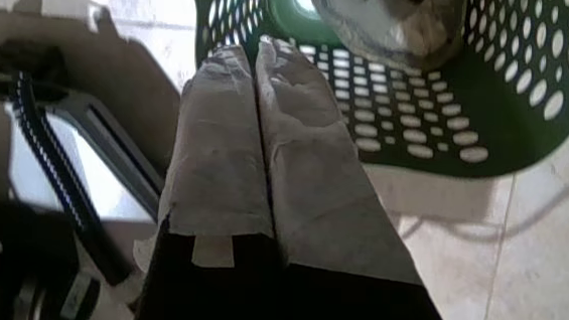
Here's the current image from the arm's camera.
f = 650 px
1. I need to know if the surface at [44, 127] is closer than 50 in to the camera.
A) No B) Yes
B
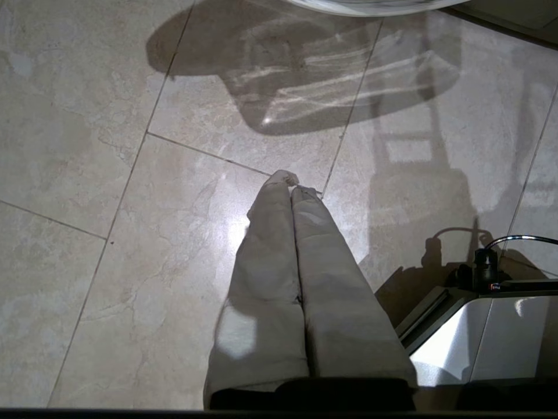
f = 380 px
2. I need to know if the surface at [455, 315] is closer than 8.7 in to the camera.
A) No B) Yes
A
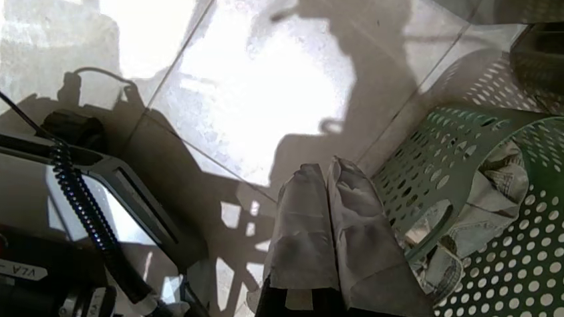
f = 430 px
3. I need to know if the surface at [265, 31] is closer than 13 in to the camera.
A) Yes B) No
B
